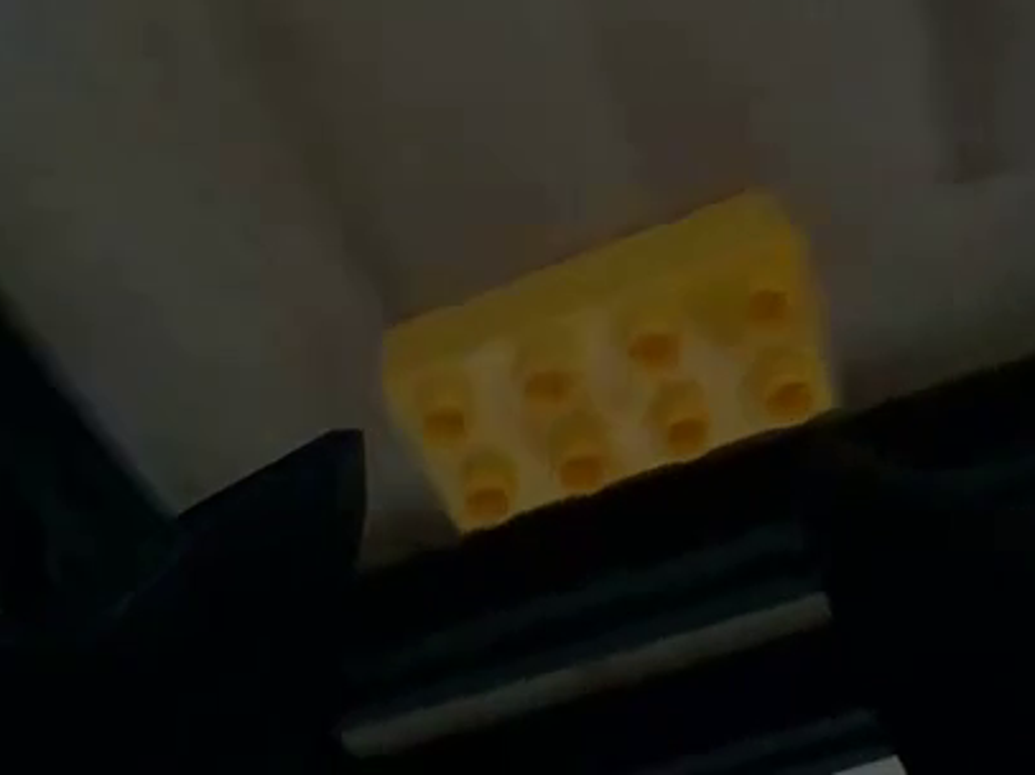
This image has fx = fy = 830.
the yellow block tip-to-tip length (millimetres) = 66
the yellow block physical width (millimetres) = 36
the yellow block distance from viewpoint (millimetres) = 126
